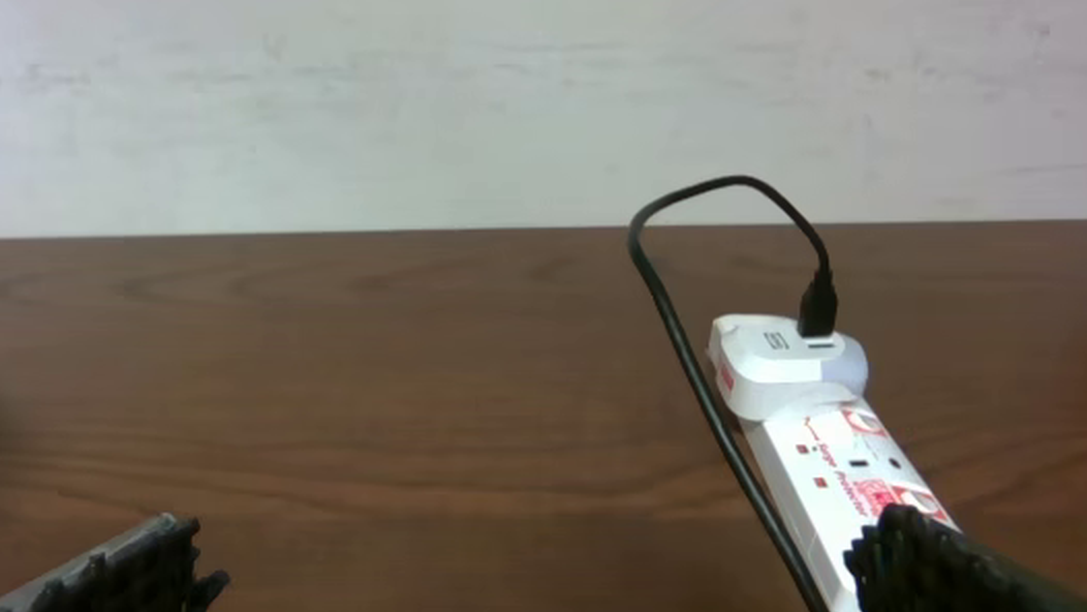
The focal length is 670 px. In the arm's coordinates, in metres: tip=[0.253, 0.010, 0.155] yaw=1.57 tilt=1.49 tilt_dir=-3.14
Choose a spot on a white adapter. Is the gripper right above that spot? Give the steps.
White adapter: pixel (782, 358)
Where the gripper would land: below the image
Offset right in the image: about 0.129 m
Offset up in the image: about 0.222 m
Image right, in the arm's axes = (cos(yaw), sin(yaw)) = (cos(1.57), sin(1.57)) = (0.001, 1.000)
Image up, in the arm's axes = (-sin(yaw), cos(yaw)) = (-1.000, 0.001)
Move = offset right * image right + offset up * image up = 0.129 * (0.001, 1.000) + 0.222 * (-1.000, 0.001) = (-0.222, 0.129) m
New position = tip + move = (0.253, 0.010) + (-0.222, 0.129) = (0.031, 0.139) m
Length of the move = sqrt((-0.222)^2 + 0.129^2) = 0.257 m
Lined up (within 0.02 m)? 0.257 >= 0.02, so no
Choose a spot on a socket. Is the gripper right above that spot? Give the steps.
Socket: pixel (831, 451)
Where the gripper would land: below the image
Offset right in the image: about 0.144 m
Offset up in the image: about 0.185 m
Image right, in the arm's axes = (cos(yaw), sin(yaw)) = (cos(1.57), sin(1.57)) = (0.001, 1.000)
Image up, in the arm's axes = (-sin(yaw), cos(yaw)) = (-1.000, 0.001)
Move = offset right * image right + offset up * image up = 0.144 * (0.001, 1.000) + 0.185 * (-1.000, 0.001) = (-0.185, 0.144) m
New position = tip + move = (0.253, 0.010) + (-0.185, 0.144) = (0.068, 0.154) m
Length of the move = sqrt((-0.185)^2 + 0.144^2) = 0.234 m
Lined up (within 0.02 m)? 0.234 >= 0.02, so no
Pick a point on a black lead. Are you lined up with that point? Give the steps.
Black lead: pixel (819, 304)
Where the gripper would land: below the image
Offset right in the image: about 0.151 m
Offset up in the image: about 0.239 m
Image right, in the arm's axes = (cos(yaw), sin(yaw)) = (cos(1.57), sin(1.57)) = (0.001, 1.000)
Image up, in the arm's axes = (-sin(yaw), cos(yaw)) = (-1.000, 0.001)
Move = offset right * image right + offset up * image up = 0.151 * (0.001, 1.000) + 0.239 * (-1.000, 0.001) = (-0.239, 0.151) m
New position = tip + move = (0.253, 0.010) + (-0.239, 0.151) = (0.014, 0.161) m
Length of the move = sqrt((-0.239)^2 + 0.151^2) = 0.283 m
Lined up (within 0.02 m)? 0.283 >= 0.02, so no
